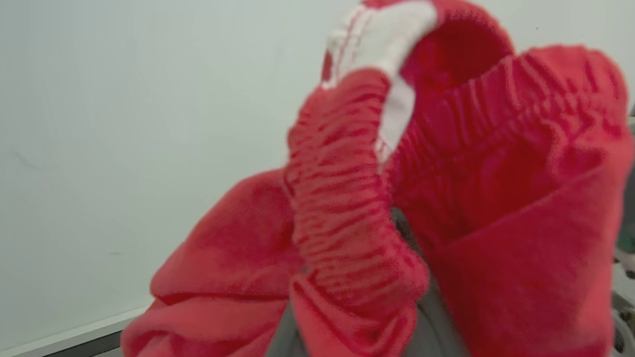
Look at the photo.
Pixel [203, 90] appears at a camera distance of 0.559 metres.
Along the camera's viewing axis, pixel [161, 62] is 0.515 metres out.
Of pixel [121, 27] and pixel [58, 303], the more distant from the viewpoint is pixel [58, 303].
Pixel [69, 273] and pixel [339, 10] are 0.547 metres apart.
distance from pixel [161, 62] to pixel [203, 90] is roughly 0.064 metres
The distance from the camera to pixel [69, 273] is 0.578 metres.
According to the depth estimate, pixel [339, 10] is 0.604 metres from the camera.
